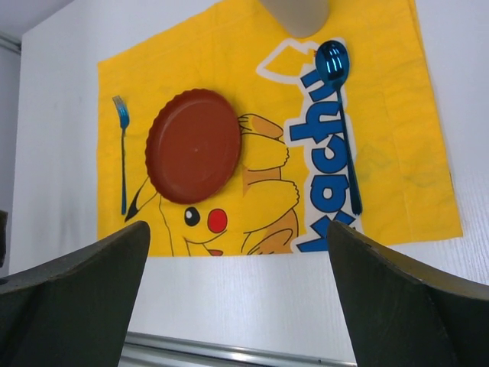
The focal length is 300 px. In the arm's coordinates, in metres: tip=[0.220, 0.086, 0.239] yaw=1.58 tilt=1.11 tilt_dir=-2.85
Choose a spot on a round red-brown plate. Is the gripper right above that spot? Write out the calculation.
Round red-brown plate: at (194, 138)
Spot straight below the gripper: (334, 232)
Offset right in the picture ≈ -0.203 m
Offset up in the picture ≈ 0.143 m
Picture right, in the arm's axes = (cos(yaw), sin(yaw)) = (cos(1.58), sin(1.58)) = (-0.009, 1.000)
Picture up, in the arm's axes = (-sin(yaw), cos(yaw)) = (-1.000, -0.009)
Move = offset right × picture right + offset up × picture up = -0.203 × (-0.009, 1.000) + 0.143 × (-1.000, -0.009) = (-0.141, -0.204) m
Target = tip + move = (0.220, 0.086) + (-0.141, -0.204) = (0.079, -0.118) m
Distance to move = √((-0.141)² + (-0.204)²) = 0.248 m
Lined up (within 0.02 m)? 0.248 ≥ 0.02, so no
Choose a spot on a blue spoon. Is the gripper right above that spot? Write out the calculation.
Blue spoon: at (331, 55)
Spot straight below the gripper: (334, 232)
Offset right in the picture ≈ 0.012 m
Offset up in the picture ≈ 0.205 m
Picture right, in the arm's axes = (cos(yaw), sin(yaw)) = (cos(1.58), sin(1.58)) = (-0.009, 1.000)
Picture up, in the arm's axes = (-sin(yaw), cos(yaw)) = (-1.000, -0.009)
Move = offset right × picture right + offset up × picture up = 0.012 × (-0.009, 1.000) + 0.205 × (-1.000, -0.009) = (-0.205, 0.010) m
Target = tip + move = (0.220, 0.086) + (-0.205, 0.010) = (0.015, 0.096) m
Distance to move = √((-0.205)² + 0.010²) = 0.205 m
Lined up (within 0.02 m)? 0.205 ≥ 0.02, so no
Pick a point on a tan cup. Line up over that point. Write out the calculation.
Tan cup: at (302, 17)
Spot straight below the gripper: (334, 232)
Offset right in the picture ≈ -0.016 m
Offset up in the picture ≈ 0.252 m
Picture right, in the arm's axes = (cos(yaw), sin(yaw)) = (cos(1.58), sin(1.58)) = (-0.009, 1.000)
Picture up, in the arm's axes = (-sin(yaw), cos(yaw)) = (-1.000, -0.009)
Move = offset right × picture right + offset up × picture up = -0.016 × (-0.009, 1.000) + 0.252 × (-1.000, -0.009) = (-0.252, -0.018) m
Target = tip + move = (0.220, 0.086) + (-0.252, -0.018) = (-0.032, 0.068) m
Distance to move = √((-0.252)² + (-0.018)²) = 0.253 m
Lined up already (within 0.02 m)? 0.253 ≥ 0.02, so no
